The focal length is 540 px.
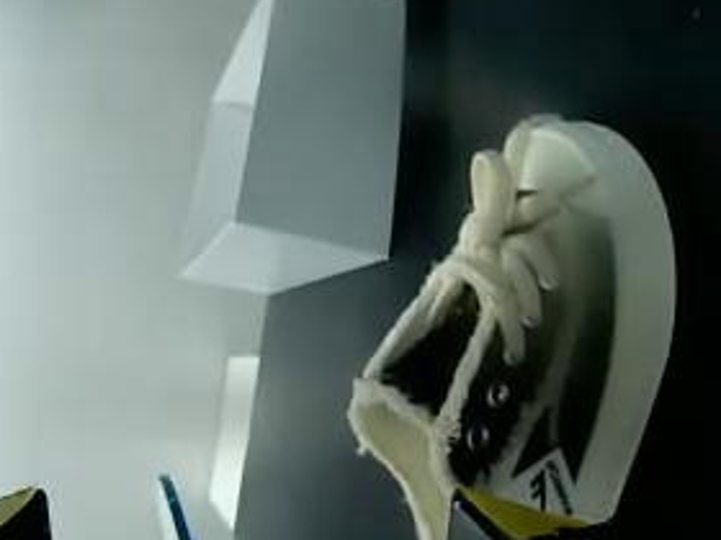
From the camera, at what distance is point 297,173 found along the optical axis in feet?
1.492

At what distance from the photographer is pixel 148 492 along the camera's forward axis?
4.859 feet

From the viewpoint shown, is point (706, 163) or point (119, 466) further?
point (119, 466)

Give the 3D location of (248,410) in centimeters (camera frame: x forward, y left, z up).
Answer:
(141.0, 29.6, -37.8)

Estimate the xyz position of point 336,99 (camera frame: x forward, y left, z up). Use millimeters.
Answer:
(483, 18, 157)

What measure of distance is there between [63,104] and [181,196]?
507 millimetres

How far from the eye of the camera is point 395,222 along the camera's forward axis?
1.597ft

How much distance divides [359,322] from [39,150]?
56.25 inches

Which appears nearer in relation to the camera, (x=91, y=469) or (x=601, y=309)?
(x=601, y=309)

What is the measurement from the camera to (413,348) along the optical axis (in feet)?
0.749

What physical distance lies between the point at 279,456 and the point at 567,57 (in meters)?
0.539

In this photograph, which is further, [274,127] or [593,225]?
[274,127]

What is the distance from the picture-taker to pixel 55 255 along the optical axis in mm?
1445

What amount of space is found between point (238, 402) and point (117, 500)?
0.503 metres

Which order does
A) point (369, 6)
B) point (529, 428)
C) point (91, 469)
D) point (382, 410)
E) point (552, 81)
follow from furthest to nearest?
point (91, 469)
point (369, 6)
point (552, 81)
point (382, 410)
point (529, 428)

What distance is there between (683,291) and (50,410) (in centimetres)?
162.7

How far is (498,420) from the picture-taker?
0.645ft

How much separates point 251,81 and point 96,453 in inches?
49.87

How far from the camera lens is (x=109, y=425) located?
145.7 centimetres

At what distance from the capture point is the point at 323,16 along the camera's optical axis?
0.491m

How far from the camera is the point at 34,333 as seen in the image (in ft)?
4.567

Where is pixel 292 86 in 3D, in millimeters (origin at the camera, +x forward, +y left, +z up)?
(463, 56, 164)

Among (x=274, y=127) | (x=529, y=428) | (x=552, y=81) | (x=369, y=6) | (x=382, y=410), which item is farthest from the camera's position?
(x=369, y=6)
